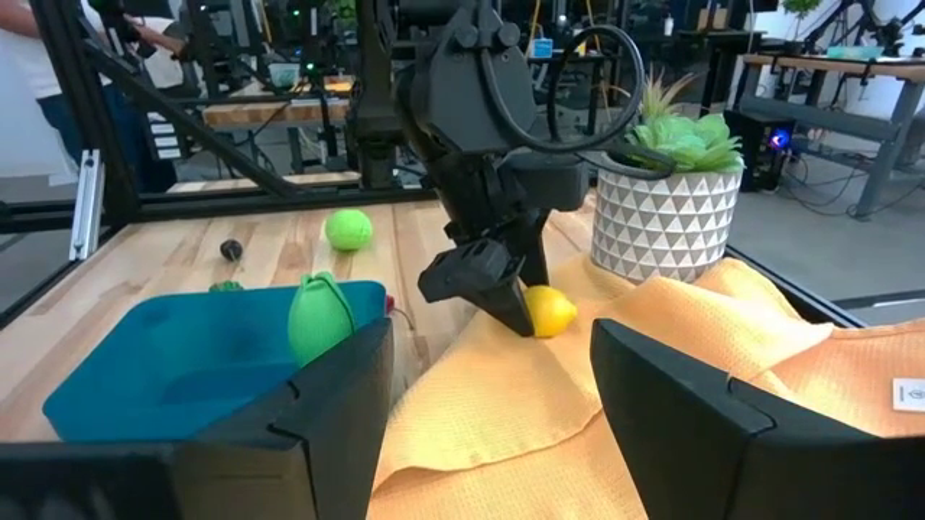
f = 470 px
Q1. What is the forward (approach-axis) distance from the jaw tips to the white patterned pot at pixel [662, 218]?
A1. 31.4cm

Q2. Should the hand be moved left or right to match up with the white patterned pot at pixel [662, 218]?
A2. Right

